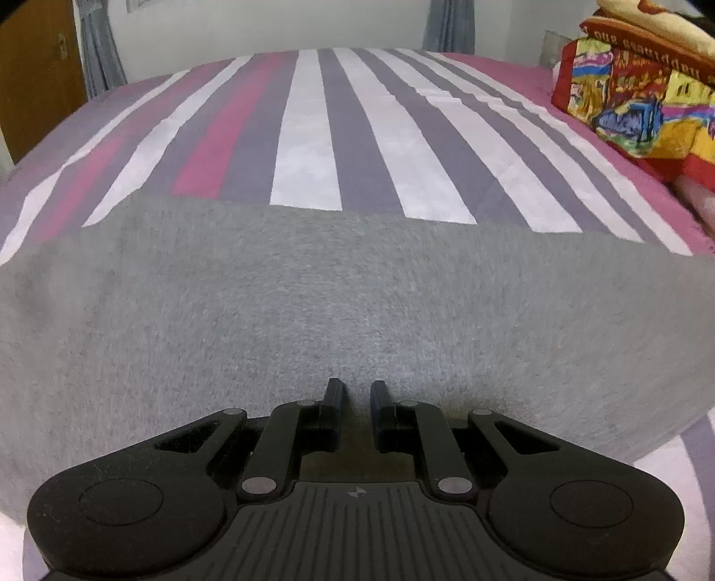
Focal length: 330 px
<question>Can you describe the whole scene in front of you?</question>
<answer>My black gripper is in front of a bed covered with a striped sheet in white, greyish purple and pink. A plain grey cloth is spread across the bed, and a colourful patterned fabric item sits at the far right. Behind the bed are a pale wall, grey curtains and part of a brown door.</answer>
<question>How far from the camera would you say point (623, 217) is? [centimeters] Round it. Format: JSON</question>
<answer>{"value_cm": 29}</answer>
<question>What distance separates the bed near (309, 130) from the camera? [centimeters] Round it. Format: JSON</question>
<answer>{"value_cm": 35}</answer>
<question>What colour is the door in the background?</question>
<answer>Brown</answer>
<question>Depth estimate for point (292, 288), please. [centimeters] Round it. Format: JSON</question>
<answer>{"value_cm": 19}</answer>
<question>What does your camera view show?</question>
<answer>It shows a grey cloth laid out on a striped bed, with my black gripper in the foreground and a colourful patterned item at the upper right.</answer>
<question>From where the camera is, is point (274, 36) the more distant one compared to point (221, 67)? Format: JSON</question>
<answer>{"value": true}</answer>
